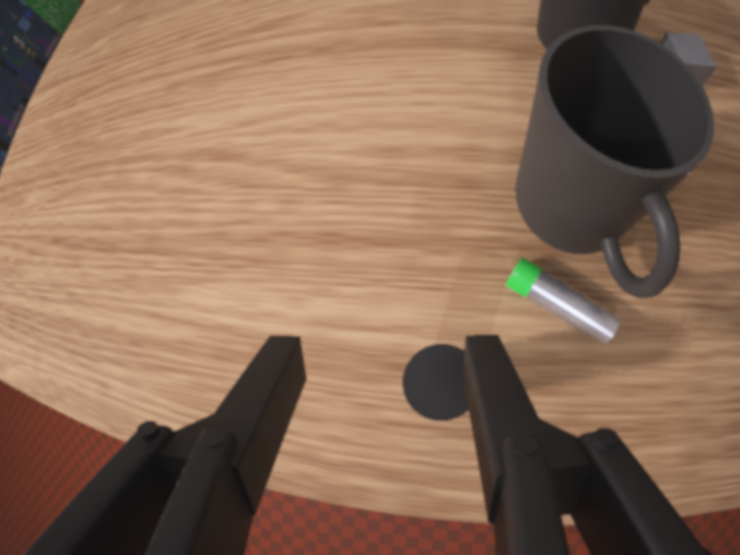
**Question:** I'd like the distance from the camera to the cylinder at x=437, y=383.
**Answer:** Somewhere near 140 millimetres.

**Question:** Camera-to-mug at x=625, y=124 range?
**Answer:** About 182 millimetres.

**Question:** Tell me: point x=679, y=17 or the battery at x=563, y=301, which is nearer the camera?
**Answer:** The battery at x=563, y=301, it seems.

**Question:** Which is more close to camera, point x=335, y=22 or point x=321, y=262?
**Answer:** Point x=321, y=262 is nearer.

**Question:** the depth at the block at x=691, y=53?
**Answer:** The camera is 190 millimetres from the block at x=691, y=53.

